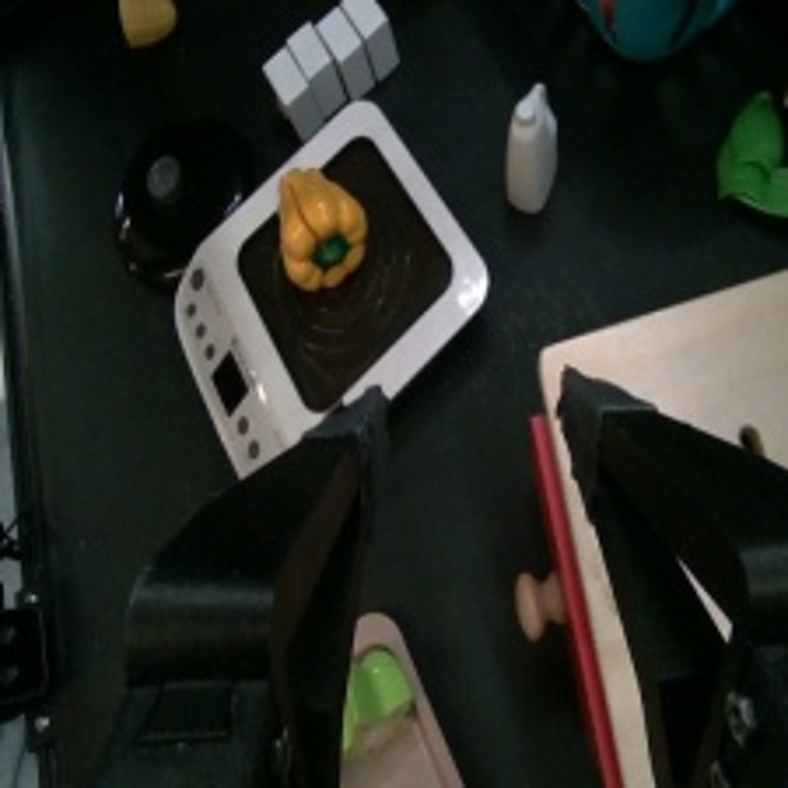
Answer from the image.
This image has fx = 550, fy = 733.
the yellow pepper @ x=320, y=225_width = 49 millimeters
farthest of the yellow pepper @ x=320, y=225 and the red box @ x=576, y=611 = The yellow pepper
